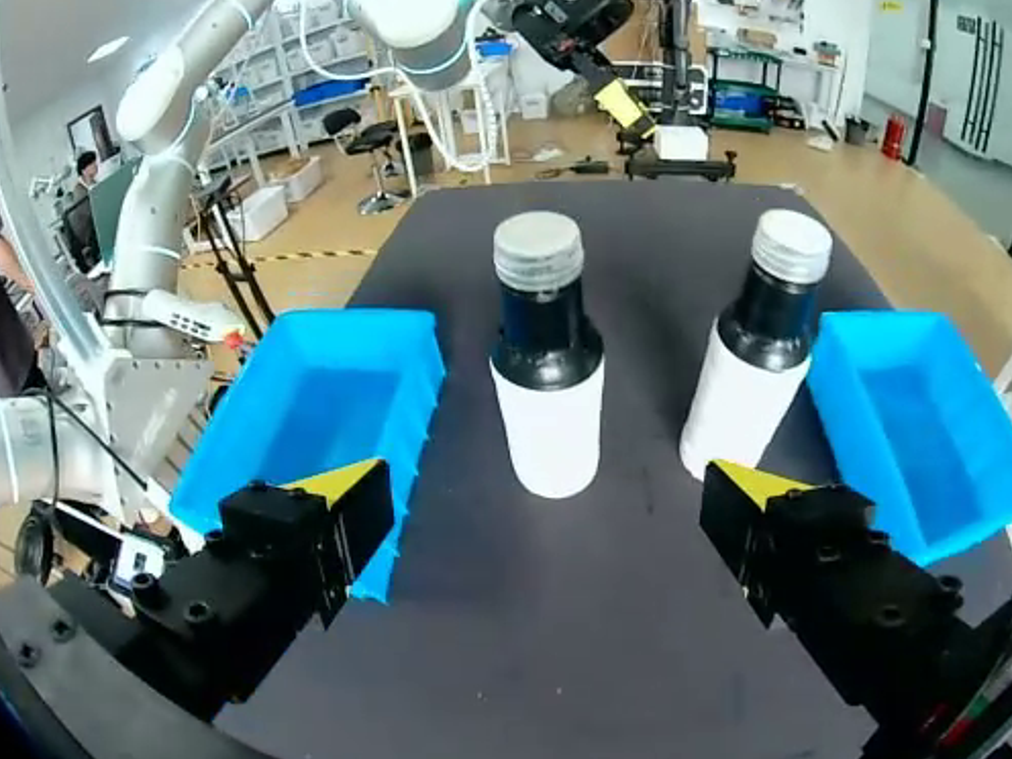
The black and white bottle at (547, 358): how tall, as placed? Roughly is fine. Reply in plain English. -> It stands 0.20 metres high.
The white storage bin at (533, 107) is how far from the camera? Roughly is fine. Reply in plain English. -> Roughly 3.70 metres from the viewpoint.
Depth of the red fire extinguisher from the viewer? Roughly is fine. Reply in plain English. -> I'd estimate 3.04 metres.
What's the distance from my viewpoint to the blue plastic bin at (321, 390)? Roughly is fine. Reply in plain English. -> The camera is 0.36 metres from the blue plastic bin at (321, 390).
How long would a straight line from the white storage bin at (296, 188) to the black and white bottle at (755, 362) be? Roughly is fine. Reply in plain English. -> Roughly 3.25 metres.
